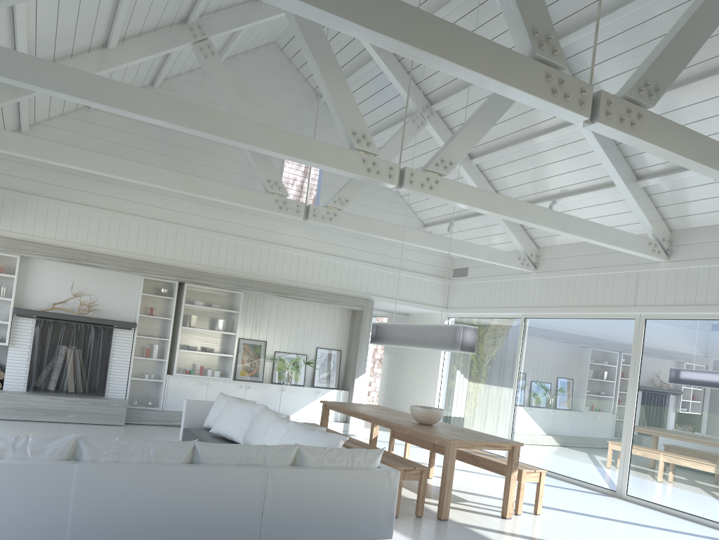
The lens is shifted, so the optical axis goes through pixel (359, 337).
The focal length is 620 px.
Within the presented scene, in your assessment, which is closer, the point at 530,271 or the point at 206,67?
the point at 206,67

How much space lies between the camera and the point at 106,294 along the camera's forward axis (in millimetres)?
9129

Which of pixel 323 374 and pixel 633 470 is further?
pixel 323 374

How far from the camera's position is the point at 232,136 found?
16.9ft

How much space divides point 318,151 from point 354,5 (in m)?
2.46

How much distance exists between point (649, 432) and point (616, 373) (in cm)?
91

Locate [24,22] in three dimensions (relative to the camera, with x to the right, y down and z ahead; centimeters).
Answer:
(-286, -269, 528)

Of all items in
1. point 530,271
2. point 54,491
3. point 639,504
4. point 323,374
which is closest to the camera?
point 54,491

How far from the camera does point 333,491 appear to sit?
179 inches

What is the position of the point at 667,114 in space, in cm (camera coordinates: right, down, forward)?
(329, -238, 661)

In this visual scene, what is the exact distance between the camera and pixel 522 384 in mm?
9887

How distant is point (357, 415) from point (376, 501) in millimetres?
2773

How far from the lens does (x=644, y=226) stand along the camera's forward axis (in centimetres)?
773

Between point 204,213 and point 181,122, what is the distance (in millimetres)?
4800

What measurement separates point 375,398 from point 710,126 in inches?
396

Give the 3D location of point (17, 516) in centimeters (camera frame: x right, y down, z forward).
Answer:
(-198, 103, 359)

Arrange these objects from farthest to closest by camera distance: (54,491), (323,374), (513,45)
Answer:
(323,374) → (513,45) → (54,491)

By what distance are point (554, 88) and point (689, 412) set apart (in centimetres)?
515

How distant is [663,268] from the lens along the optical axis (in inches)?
310

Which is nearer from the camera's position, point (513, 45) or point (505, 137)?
point (513, 45)

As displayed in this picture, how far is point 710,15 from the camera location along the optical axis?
440cm

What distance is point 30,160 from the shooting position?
851 cm

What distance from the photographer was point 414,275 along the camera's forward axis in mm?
11491
